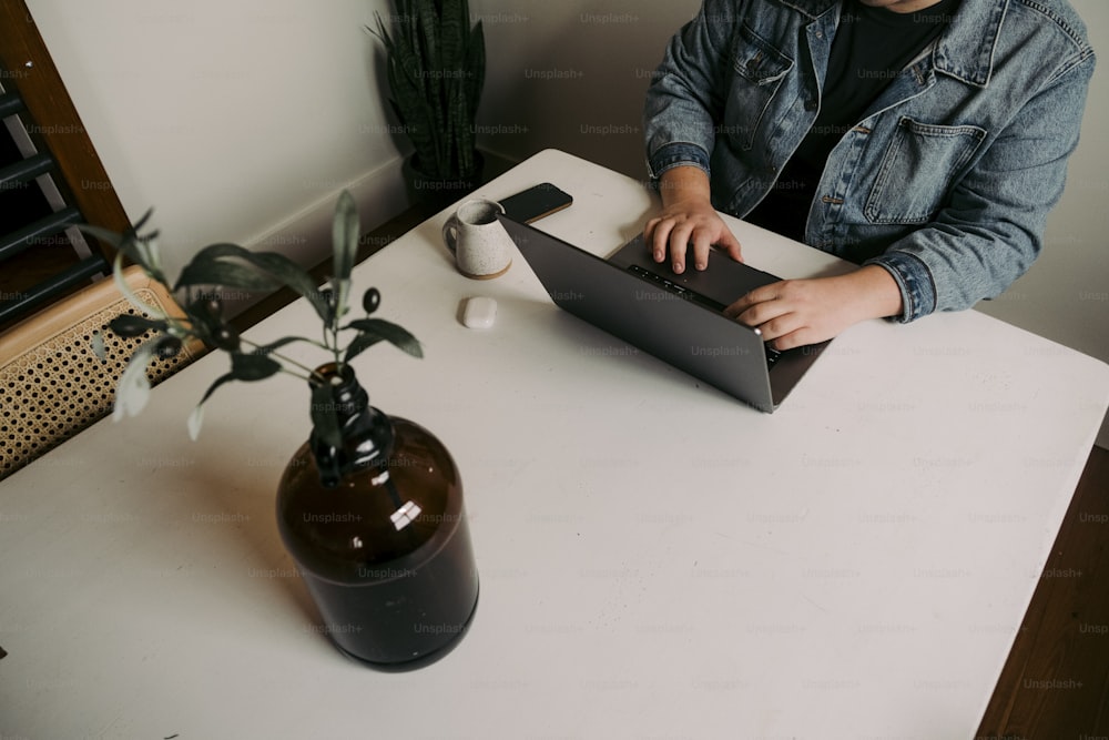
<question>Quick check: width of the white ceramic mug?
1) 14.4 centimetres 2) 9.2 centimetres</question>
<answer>2)</answer>
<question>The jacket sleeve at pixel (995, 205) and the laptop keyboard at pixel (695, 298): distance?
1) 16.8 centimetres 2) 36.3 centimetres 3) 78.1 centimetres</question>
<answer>2)</answer>
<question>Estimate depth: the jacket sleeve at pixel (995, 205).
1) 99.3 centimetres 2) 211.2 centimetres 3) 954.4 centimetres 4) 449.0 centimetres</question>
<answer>1)</answer>
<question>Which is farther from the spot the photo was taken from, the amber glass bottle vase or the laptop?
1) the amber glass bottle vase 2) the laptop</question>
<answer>2)</answer>
